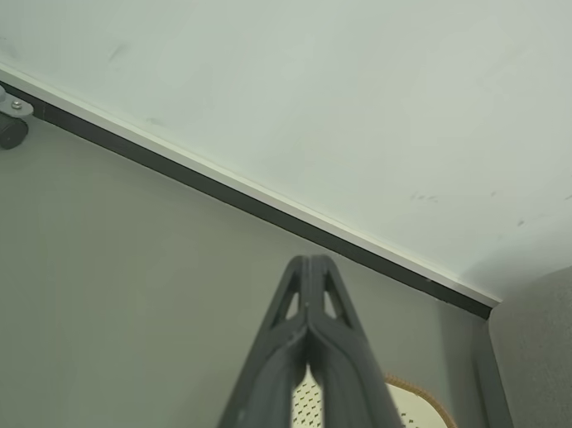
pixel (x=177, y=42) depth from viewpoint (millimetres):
615
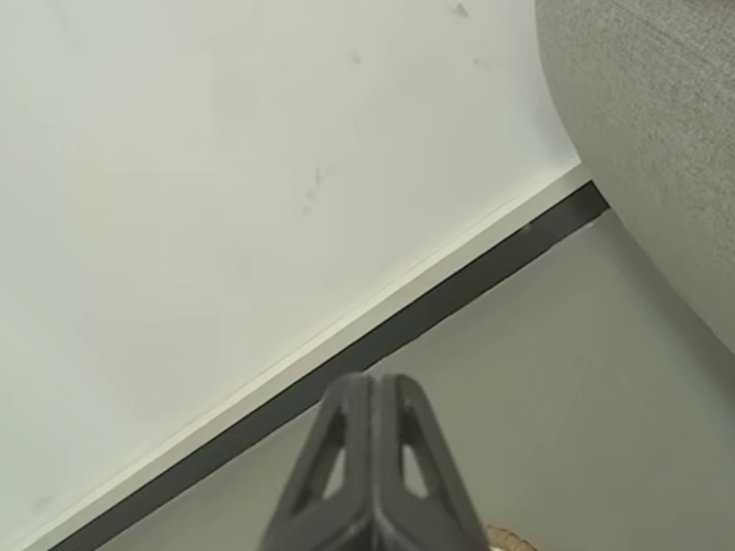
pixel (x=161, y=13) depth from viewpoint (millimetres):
611
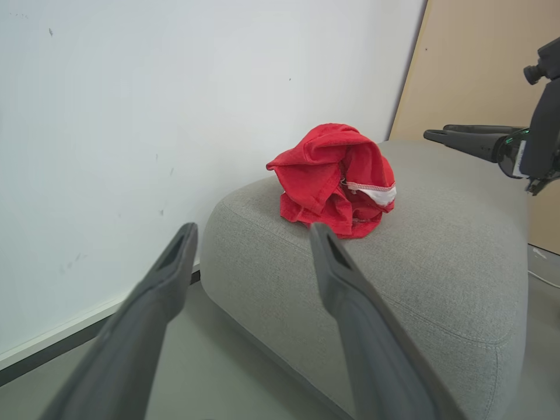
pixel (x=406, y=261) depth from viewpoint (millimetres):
431
